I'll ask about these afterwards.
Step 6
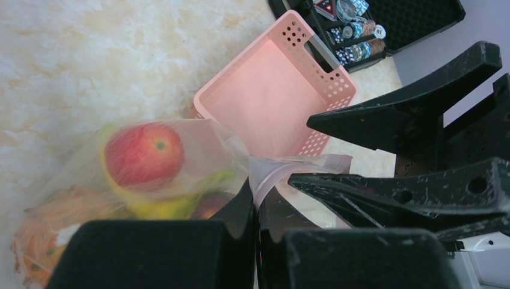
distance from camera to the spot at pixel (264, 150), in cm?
47.8 cm
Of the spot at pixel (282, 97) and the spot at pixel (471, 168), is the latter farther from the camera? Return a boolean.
false
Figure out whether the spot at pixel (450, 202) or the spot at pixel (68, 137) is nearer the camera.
the spot at pixel (450, 202)
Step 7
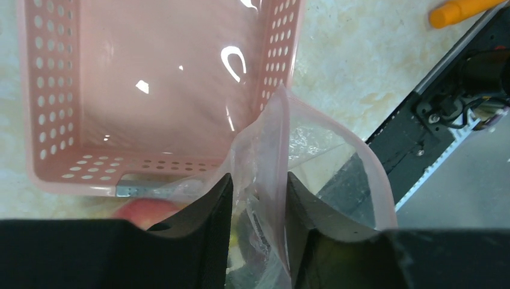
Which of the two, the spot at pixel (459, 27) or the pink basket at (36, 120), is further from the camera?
the spot at pixel (459, 27)
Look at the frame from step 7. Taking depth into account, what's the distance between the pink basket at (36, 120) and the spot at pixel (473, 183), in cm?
60.5 cm
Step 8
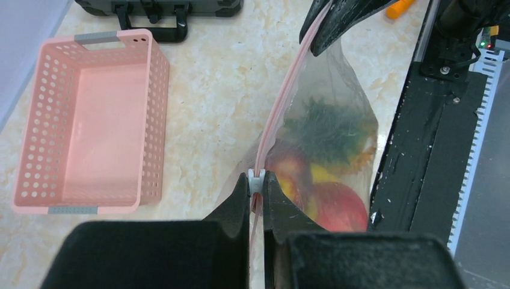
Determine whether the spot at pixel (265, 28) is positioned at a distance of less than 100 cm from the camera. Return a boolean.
true
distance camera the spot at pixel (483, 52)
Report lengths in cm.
42.9 cm
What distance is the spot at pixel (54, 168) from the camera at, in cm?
46.1 cm
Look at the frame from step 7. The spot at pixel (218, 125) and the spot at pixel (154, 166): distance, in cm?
8.8 cm
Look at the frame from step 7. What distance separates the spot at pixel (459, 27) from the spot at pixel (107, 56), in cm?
45.7 cm
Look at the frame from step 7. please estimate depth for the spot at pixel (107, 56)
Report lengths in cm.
27.0 cm
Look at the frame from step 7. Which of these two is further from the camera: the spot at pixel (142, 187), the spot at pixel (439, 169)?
the spot at pixel (439, 169)
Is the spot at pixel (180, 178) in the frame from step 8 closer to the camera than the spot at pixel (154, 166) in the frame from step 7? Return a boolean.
false
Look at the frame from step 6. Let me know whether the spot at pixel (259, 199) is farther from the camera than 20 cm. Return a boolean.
false
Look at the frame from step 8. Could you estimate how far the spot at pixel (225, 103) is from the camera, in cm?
47.2 cm
